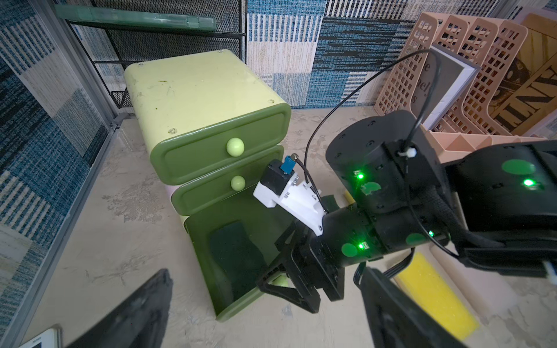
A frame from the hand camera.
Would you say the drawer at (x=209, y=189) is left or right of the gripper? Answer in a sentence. In the photo, the drawer at (x=209, y=189) is found to the left of the gripper.
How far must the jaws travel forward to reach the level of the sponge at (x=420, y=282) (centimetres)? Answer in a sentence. Moving straight along its axis, the tool tip reaches the level of the sponge at (x=420, y=282) after 15.6 cm.
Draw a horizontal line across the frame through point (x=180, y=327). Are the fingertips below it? No.
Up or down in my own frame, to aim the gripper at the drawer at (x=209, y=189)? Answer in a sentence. In the tool frame, the vertical direction toward the drawer at (x=209, y=189) is down.
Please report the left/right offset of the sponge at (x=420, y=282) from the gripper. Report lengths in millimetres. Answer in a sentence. Measured left/right from the fingertips, the sponge at (x=420, y=282) sits 262 mm right.
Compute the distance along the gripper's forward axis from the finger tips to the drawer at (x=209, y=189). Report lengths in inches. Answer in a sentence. Along the tool axis, the drawer at (x=209, y=189) sits beyond the tool tip by 8.1 in.
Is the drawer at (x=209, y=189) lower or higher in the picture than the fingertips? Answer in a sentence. The drawer at (x=209, y=189) is higher in the picture.
